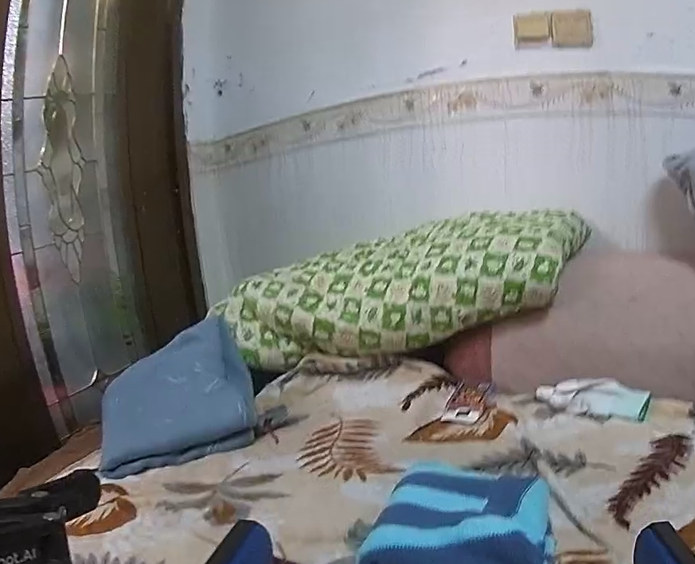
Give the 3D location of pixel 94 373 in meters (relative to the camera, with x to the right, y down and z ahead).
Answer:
(-0.687, 0.203, 1.173)

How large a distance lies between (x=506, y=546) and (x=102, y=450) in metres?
0.600

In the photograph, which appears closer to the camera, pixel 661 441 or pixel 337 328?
pixel 661 441

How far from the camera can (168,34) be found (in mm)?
1342

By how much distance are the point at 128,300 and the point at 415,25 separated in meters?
1.019

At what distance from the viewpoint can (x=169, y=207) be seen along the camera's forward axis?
140.0 cm

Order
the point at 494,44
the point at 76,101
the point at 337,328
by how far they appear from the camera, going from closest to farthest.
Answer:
the point at 337,328 < the point at 494,44 < the point at 76,101

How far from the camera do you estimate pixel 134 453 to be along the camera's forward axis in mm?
631

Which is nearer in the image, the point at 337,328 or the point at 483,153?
the point at 337,328

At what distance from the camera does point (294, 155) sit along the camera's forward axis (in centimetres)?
133.4

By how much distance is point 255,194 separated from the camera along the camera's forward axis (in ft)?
4.699

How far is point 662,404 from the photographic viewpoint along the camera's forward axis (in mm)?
607

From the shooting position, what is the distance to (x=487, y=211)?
1.072 metres

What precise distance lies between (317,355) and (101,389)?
719 millimetres

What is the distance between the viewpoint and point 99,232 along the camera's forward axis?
1.203m

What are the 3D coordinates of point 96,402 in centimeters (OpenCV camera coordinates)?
(-68.8, 27.8, 117.0)

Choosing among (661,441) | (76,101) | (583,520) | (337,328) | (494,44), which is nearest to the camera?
(583,520)

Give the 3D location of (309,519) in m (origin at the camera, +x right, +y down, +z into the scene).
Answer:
(-0.050, 0.255, 0.492)

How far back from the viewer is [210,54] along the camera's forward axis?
1.448 metres

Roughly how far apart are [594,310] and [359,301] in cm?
38.3

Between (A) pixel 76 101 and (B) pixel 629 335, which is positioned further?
(A) pixel 76 101

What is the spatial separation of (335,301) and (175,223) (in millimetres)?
807

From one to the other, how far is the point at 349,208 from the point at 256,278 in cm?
42.2
